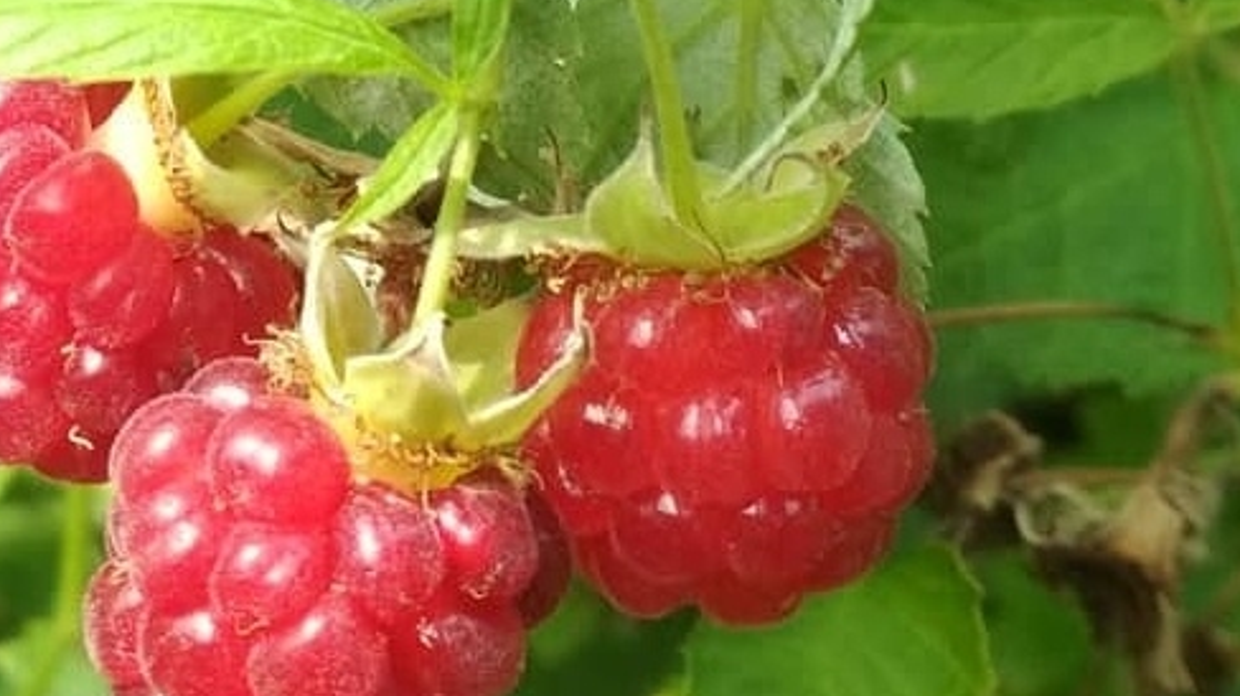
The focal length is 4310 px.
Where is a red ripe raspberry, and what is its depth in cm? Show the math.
Pixel: (301, 598)
Opposite edges: (110, 552), (524, 659)
Apparent size = √((524 − 110)² + (659 − 552)²) = 428 px
Real size ≈ 1.7 cm
Distance from the camera = focal length × real size ÷ apparent size = 4310 × 1.7 ÷ 428 = 17.1 cm
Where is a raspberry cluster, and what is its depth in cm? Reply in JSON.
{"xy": [329, 471], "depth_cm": 17.5}
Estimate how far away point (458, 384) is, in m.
0.176
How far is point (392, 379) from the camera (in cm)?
17.5
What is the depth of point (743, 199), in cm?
17.9
